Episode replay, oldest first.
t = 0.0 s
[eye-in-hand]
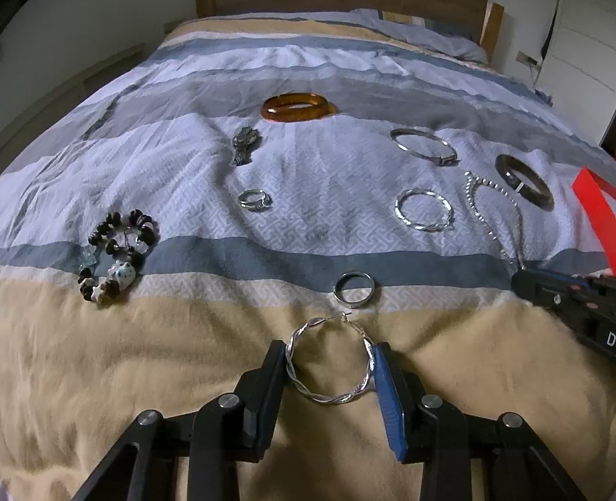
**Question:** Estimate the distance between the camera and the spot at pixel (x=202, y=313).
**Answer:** Roughly 11.6 centimeters.

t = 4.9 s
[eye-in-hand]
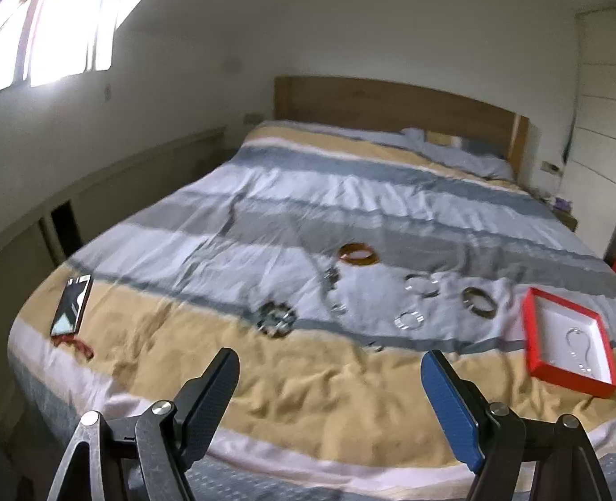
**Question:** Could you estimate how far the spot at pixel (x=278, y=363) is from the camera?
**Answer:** Roughly 32.6 centimeters.

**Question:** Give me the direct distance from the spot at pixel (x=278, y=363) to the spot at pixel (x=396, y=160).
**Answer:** Roughly 131.1 centimeters.

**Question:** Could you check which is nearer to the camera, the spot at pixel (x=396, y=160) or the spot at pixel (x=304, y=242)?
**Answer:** The spot at pixel (x=304, y=242).

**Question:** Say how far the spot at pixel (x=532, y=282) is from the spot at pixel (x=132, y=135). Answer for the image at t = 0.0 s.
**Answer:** Roughly 39.0 centimeters.

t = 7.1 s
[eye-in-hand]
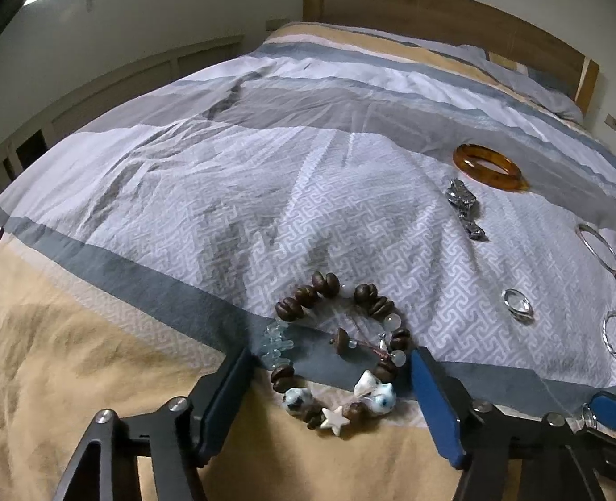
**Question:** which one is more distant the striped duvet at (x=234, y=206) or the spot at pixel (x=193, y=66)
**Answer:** The spot at pixel (x=193, y=66).

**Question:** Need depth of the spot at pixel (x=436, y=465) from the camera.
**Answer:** Roughly 6.5 centimeters.

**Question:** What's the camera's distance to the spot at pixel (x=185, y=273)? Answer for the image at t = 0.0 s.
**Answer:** Roughly 13.1 centimeters.

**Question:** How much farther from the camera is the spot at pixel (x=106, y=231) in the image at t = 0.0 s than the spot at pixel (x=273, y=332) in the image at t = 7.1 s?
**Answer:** 4.9 centimeters.

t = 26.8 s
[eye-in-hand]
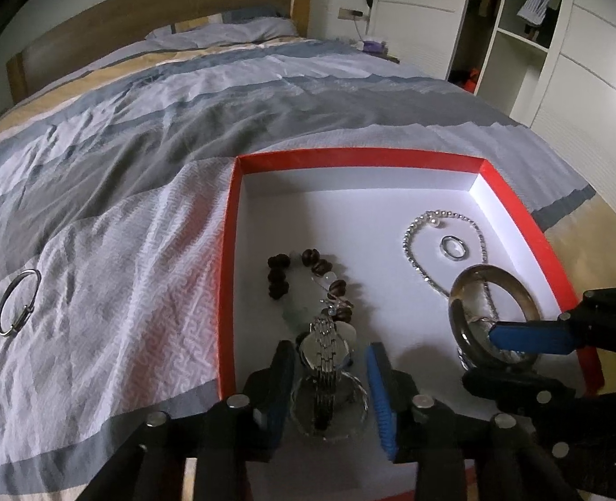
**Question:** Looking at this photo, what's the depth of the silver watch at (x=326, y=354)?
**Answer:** Roughly 11.8 centimeters.

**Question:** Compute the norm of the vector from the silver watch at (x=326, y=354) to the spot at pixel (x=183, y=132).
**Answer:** Roughly 29.3 centimeters.

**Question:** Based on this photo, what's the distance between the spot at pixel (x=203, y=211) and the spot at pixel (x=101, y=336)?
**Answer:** Roughly 11.0 centimeters.

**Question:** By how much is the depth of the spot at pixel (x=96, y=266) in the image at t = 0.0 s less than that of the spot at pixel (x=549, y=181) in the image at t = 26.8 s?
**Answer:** 12.6 centimeters.

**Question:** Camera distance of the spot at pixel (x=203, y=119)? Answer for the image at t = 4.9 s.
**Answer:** Roughly 173.4 centimeters.

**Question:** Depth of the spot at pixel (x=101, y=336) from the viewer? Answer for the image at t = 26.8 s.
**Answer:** Roughly 12.5 centimeters.

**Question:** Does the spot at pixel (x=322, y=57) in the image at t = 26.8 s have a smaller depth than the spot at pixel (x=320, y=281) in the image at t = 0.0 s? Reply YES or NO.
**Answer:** NO.

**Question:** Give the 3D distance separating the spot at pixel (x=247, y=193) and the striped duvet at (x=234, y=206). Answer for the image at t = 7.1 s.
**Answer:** Roughly 1.5 centimeters.

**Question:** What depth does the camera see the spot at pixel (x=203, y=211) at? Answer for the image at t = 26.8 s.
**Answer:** Roughly 18.8 centimeters.

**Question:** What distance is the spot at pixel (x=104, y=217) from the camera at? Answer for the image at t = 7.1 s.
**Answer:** Roughly 15.3 centimeters.

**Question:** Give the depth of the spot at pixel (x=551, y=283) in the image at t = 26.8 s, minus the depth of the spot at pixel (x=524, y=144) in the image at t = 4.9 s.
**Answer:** -130.5 centimeters.

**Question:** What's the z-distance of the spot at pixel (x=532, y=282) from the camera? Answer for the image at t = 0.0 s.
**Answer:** Roughly 11.9 centimeters.

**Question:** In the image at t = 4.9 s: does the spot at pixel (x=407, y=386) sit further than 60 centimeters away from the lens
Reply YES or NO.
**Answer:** NO.

